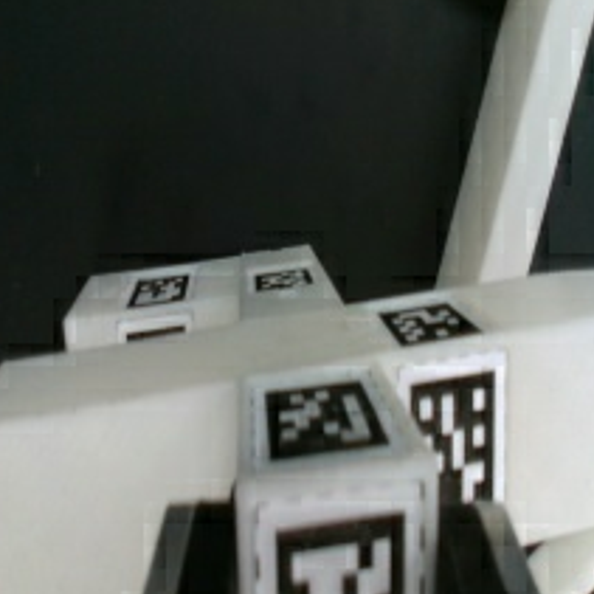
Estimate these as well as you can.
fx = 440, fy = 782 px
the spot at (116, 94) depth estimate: 7 in.
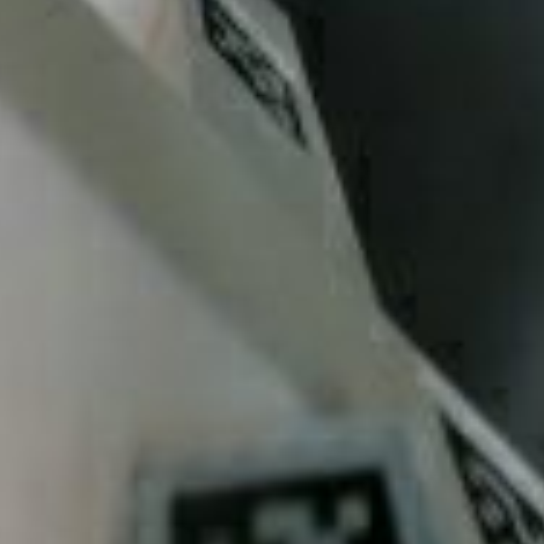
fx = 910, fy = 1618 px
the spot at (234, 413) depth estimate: 3 in.
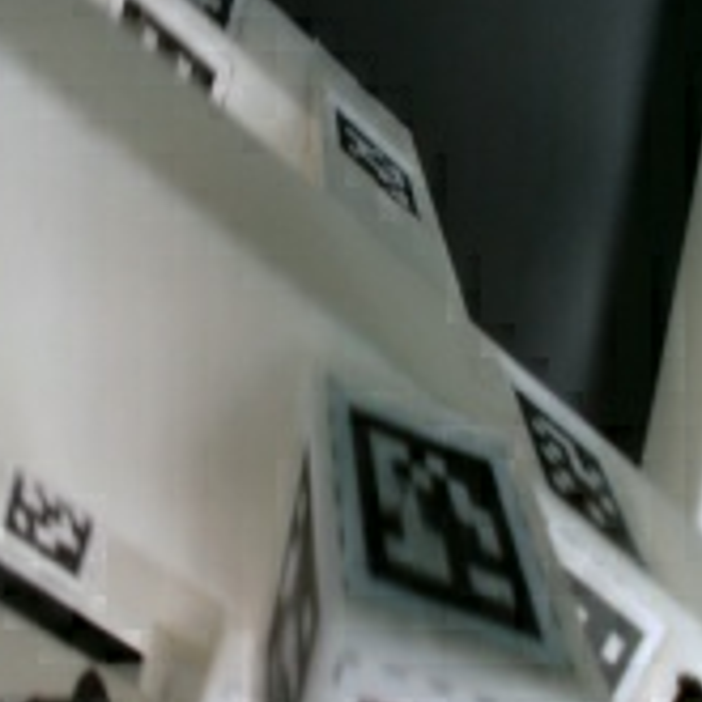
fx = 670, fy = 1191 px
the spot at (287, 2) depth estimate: 7 in.
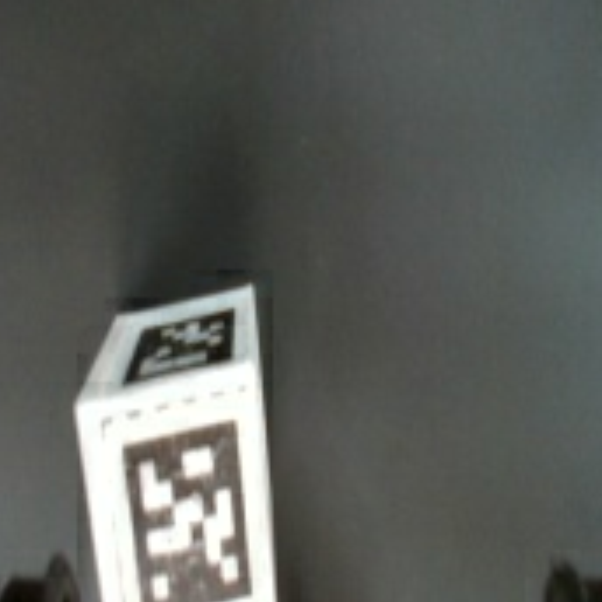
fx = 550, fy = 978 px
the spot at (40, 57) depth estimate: 4 in.
